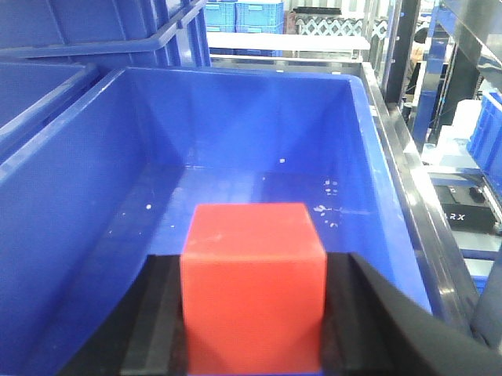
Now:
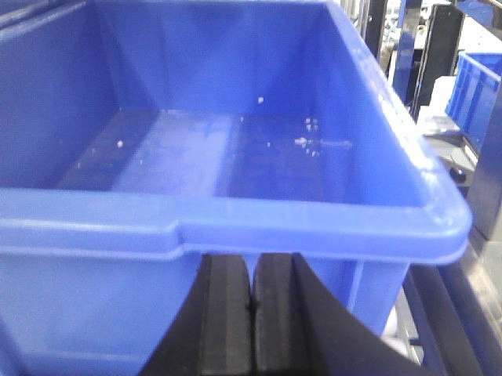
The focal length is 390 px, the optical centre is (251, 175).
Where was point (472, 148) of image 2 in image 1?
[492, 191]
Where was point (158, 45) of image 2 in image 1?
[186, 110]
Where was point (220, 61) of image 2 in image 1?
[244, 125]
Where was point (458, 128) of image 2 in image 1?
[478, 168]
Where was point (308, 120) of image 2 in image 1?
[328, 182]
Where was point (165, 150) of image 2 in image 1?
[191, 215]
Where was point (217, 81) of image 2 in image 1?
[241, 142]
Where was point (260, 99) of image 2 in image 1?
[282, 160]
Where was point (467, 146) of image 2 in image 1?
[486, 188]
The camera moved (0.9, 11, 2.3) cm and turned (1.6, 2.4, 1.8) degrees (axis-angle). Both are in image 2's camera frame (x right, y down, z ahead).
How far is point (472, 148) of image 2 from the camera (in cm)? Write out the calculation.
In image 1: (492, 191)
Lens distortion: small
With the camera's turn undone = (492, 191) rotated by (-1.6, -2.4, -1.8) degrees = (471, 194)
Parallax in y = 194 - 148 = 46 px
Pixels from centre = 194 - 175 = 19 px
Depth = (focal length * move down - pixels from centre * move ahead) / parallax = (390 * 11 - 19 * 2.3) / 46 = (4290 - 43.7) / 46 = 4246.3 / 46 = 92.3 cm
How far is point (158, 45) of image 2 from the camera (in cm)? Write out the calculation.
In image 1: (186, 110)
Lens distortion: small
With the camera's turn undone = (186, 110) rotated by (-1.6, -2.4, -1.8) degrees = (168, 123)
Parallax in y = 123 - 45 = 78 px
Pixels from centre = 123 - 175 = -52 px
Depth = (focal length * move down - pixels from centre * move ahead) / parallax = (390 * 11 - (-52) * 2.3) / 78 = (4290 - (-119.6)) / 78 = 4409.6 / 78 = 56.5 cm
